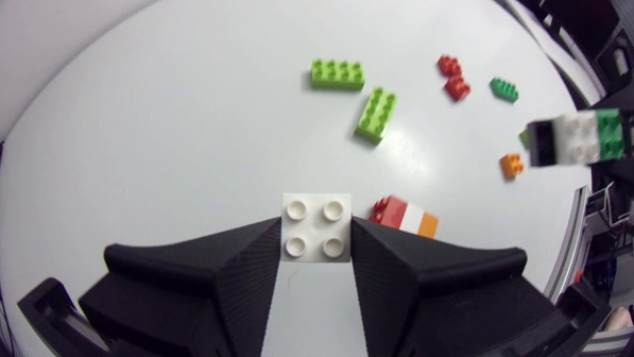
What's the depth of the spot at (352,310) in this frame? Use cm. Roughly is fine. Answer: Approximately 21 cm.
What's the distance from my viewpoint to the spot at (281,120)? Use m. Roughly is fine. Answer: 0.26 m from the camera.
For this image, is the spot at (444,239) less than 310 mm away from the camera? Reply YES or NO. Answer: YES
